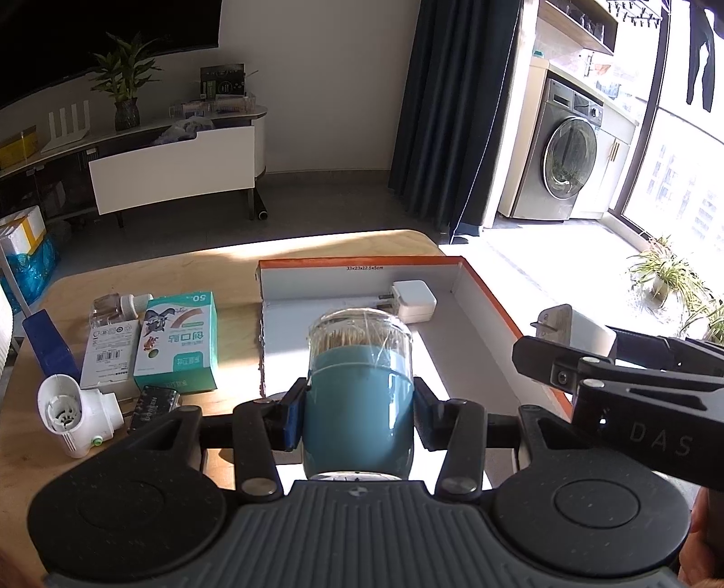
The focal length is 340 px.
Does the blue toothpick jar have to move farther from or closer to the camera to get to the dark small pack?
farther

Suppose the blue toothpick jar doesn't move. Would the green plaster box at (179, 341) have to travel farther from the camera or closer to the camera to reach it?
closer

Going by the photo, to move the dark small pack to where the blue toothpick jar is, would you go right or left?
right

To get the blue toothpick jar over to the green plaster box at (179, 341), would it have to go right or left in the image?
left

